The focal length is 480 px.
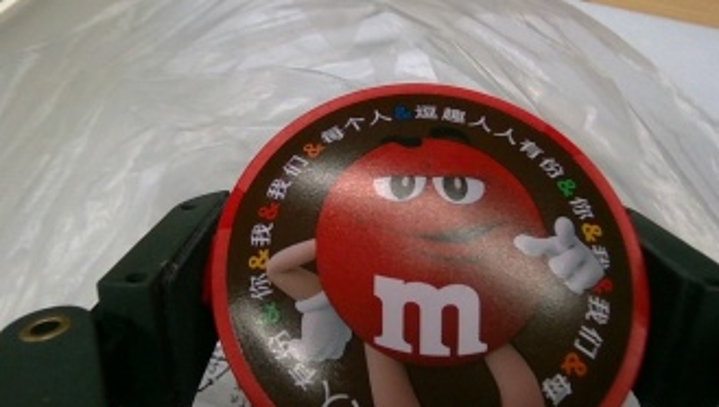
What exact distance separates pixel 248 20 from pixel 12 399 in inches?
5.73

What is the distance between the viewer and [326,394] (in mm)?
66

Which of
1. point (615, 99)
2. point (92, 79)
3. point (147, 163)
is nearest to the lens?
point (92, 79)

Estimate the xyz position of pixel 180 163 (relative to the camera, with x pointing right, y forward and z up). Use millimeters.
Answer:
(-74, 195, 17)

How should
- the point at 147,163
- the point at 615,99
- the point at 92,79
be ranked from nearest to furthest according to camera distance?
the point at 92,79 → the point at 147,163 → the point at 615,99

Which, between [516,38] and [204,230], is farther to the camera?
[516,38]

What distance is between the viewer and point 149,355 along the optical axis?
0.215ft

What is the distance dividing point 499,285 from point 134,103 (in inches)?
5.74

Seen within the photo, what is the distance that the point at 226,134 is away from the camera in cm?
20.1

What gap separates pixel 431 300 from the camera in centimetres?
7.2

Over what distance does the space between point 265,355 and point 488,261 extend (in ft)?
0.120

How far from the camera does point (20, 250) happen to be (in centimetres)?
15.1

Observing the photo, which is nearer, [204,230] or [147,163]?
[204,230]

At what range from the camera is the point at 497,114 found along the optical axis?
0.284 ft

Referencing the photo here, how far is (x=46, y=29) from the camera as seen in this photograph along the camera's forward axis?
0.202m

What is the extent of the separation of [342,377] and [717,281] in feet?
0.180

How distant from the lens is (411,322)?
7.0cm

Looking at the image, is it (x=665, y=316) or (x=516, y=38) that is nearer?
(x=665, y=316)

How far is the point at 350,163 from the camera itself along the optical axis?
0.270ft

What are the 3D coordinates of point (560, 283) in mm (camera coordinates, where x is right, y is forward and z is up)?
(31, 73, -12)

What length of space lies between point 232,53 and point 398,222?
12.6cm

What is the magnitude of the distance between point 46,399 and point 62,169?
0.129m

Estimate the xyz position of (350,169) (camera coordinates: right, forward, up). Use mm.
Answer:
(-2, 82, 6)
